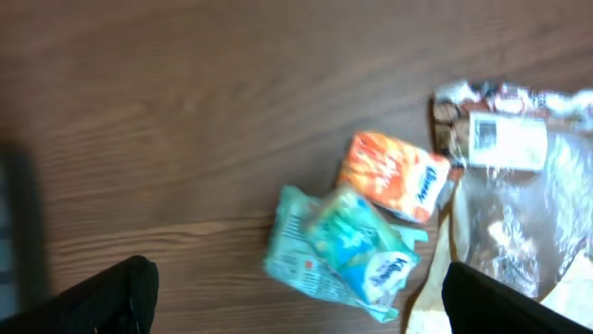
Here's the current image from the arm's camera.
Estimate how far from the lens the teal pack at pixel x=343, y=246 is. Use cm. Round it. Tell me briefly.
The camera is 21 cm from the teal pack at pixel x=343, y=246.
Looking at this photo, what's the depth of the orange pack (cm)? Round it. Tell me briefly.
About 23 cm.
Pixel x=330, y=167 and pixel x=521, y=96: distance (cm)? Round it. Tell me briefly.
Roughly 16 cm in a straight line.
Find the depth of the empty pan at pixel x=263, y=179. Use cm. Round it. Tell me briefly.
I can't see the empty pan here.
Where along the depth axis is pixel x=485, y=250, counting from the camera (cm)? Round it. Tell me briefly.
Close to 22 cm.
